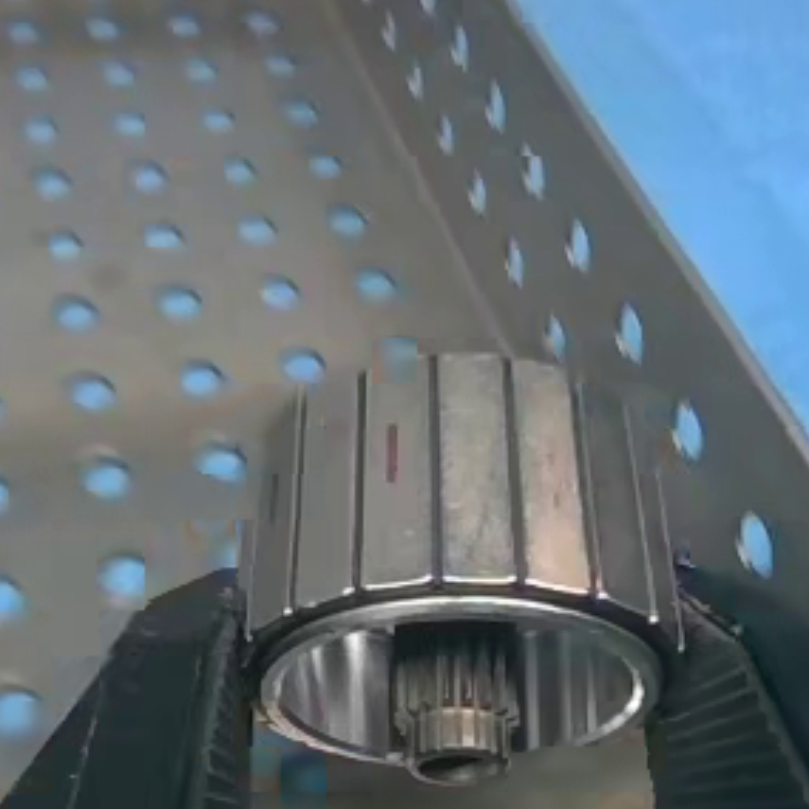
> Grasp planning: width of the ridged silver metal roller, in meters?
0.033
